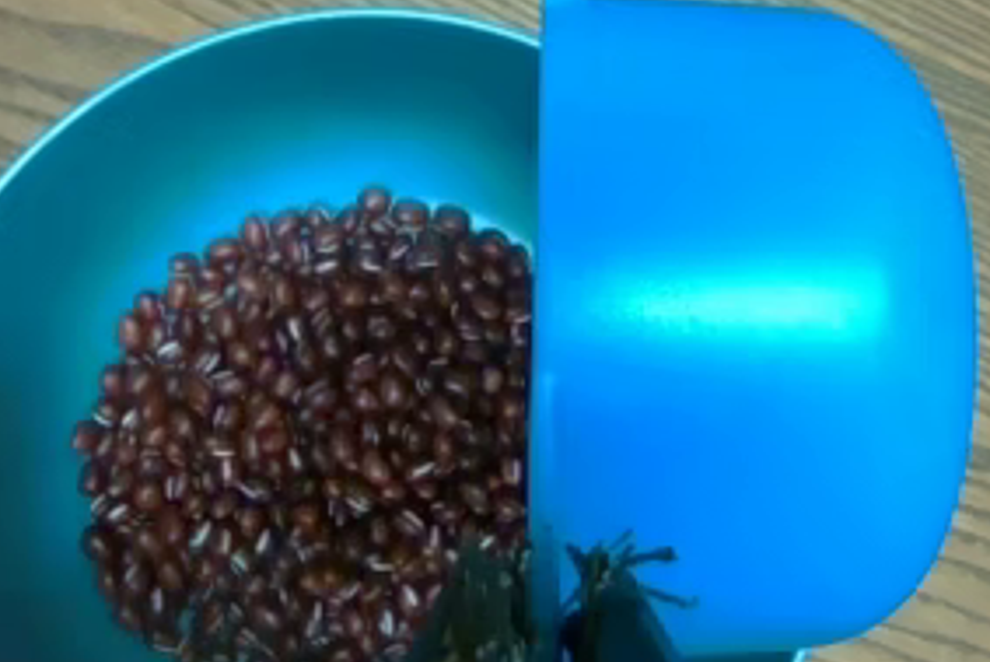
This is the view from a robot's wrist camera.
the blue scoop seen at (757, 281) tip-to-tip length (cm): 6.6
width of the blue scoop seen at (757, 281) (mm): 42
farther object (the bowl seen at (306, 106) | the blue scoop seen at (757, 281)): bowl
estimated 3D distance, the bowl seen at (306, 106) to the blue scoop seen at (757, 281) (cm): 15.2
